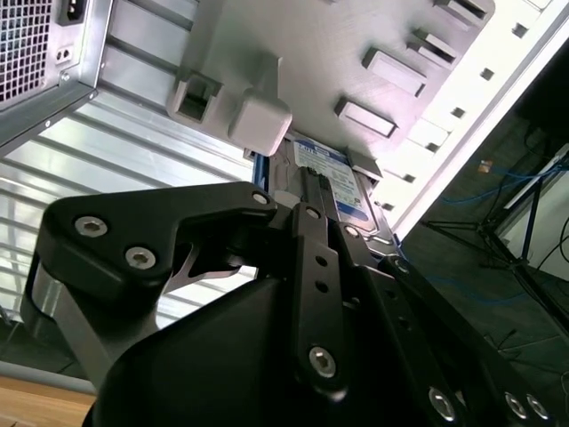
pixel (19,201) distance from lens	38.1 centimetres.
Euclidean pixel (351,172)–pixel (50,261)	26.8 centimetres.
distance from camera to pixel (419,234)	143.2 centimetres.
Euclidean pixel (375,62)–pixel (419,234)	125.3 centimetres.
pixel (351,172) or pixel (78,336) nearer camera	Pixel (78,336).
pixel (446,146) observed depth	35.6 centimetres.
